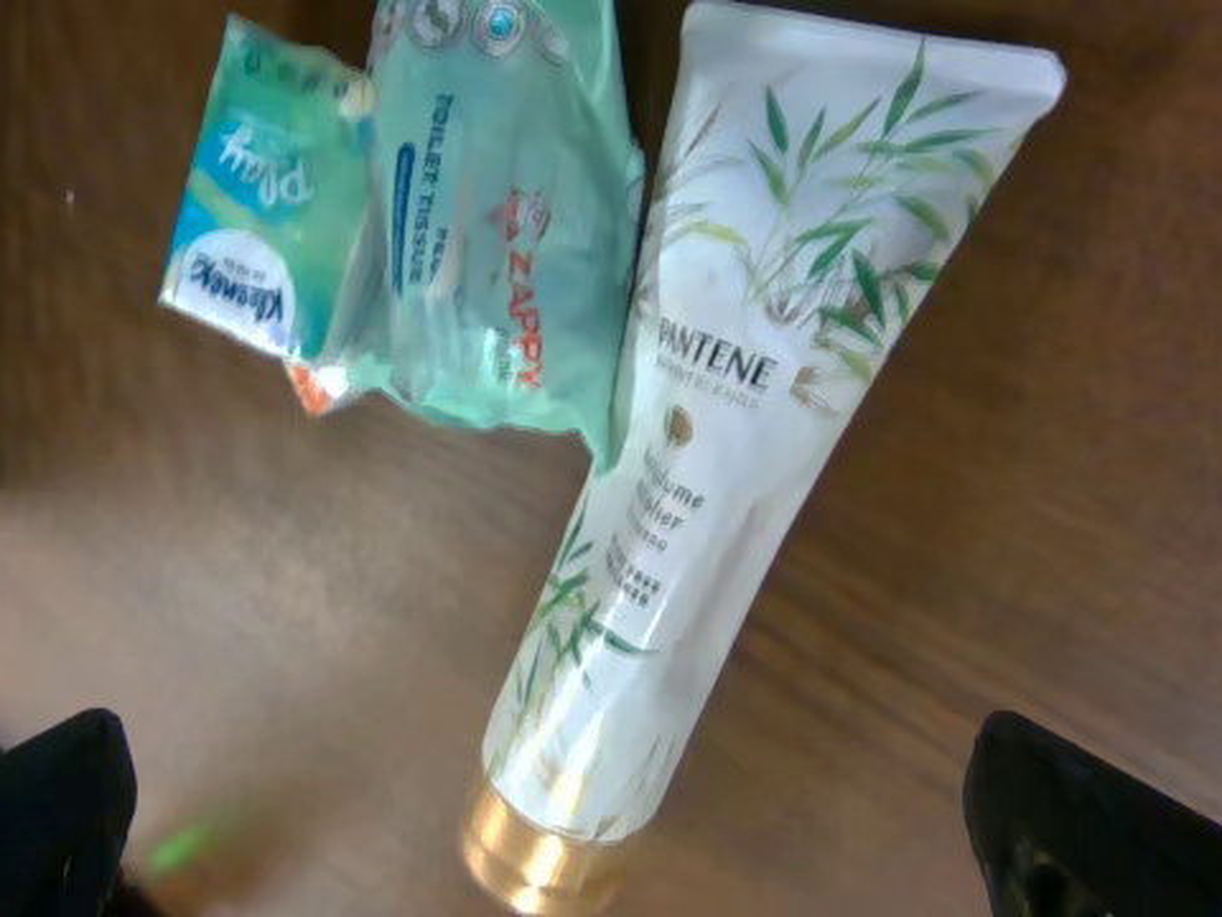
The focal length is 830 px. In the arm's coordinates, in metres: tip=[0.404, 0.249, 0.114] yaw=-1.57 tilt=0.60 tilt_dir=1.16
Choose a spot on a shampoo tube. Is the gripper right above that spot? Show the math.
Shampoo tube: pixel (752, 485)
Spot straight below the gripper: (787, 543)
Offset right in the picture ≈ -0.005 m
Offset up in the picture ≈ 0.014 m
Picture right, in the arm's axes = (cos(yaw), sin(yaw)) = (cos(-1.57), sin(-1.57)) = (0.001, -1.000)
Picture up, in the arm's axes = (-sin(yaw), cos(yaw)) = (1.000, 0.001)
Move = offset right * picture right + offset up * picture up = -0.005 * (0.001, -1.000) + 0.014 * (1.000, 0.001) = (0.014, 0.005) m
Target = tip + move = (0.404, 0.249) + (0.014, 0.005) = (0.418, 0.254) m
Length of the move = sqrt(0.014^2 + 0.005^2) = 0.015 m
Lined up (within 0.02 m)? 0.015 < 0.02, so yes
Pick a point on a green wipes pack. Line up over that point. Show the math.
Green wipes pack: pixel (492, 230)
Spot straight below the gripper: (787, 543)
Offset right in the picture ≈ -0.062 m
Offset up in the picture ≈ 0.065 m
Picture right, in the arm's axes = (cos(yaw), sin(yaw)) = (cos(-1.57), sin(-1.57)) = (0.001, -1.000)
Picture up, in the arm's axes = (-sin(yaw), cos(yaw)) = (1.000, 0.001)
Move = offset right * picture right + offset up * picture up = -0.062 * (0.001, -1.000) + 0.065 * (1.000, 0.001) = (0.065, 0.062) m
Target = tip + move = (0.404, 0.249) + (0.065, 0.062) = (0.469, 0.311) m
Length of the move = sqrt(0.065^2 + 0.062^2) = 0.090 m
Lined up to begin with (within 0.02 m)? 0.090 >= 0.02, so no
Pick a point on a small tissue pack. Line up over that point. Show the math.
Small tissue pack: pixel (253, 217)
Spot straight below the gripper: (787, 543)
Offset right in the picture ≈ -0.131 m
Offset up in the picture ≈ 0.070 m
Picture right, in the arm's axes = (cos(yaw), sin(yaw)) = (cos(-1.57), sin(-1.57)) = (0.001, -1.000)
Picture up, in the arm's axes = (-sin(yaw), cos(yaw)) = (1.000, 0.001)
Move = offset right * picture right + offset up * picture up = -0.131 * (0.001, -1.000) + 0.070 * (1.000, 0.001) = (0.070, 0.131) m
Target = tip + move = (0.404, 0.249) + (0.070, 0.131) = (0.474, 0.380) m
Length of the move = sqrt(0.070^2 + 0.131^2) = 0.149 m
Lined up to begin with (within 0.02 m)? 0.149 >= 0.02, so no
